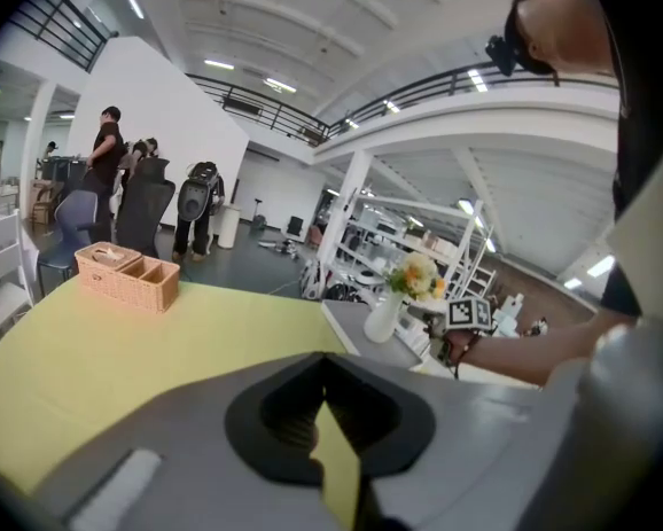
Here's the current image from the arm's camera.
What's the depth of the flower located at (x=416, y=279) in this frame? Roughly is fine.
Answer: 0.5m.
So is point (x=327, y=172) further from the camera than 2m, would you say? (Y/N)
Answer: Y.
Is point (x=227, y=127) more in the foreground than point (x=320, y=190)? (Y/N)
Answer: Y.
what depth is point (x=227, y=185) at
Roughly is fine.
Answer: 2.5m.
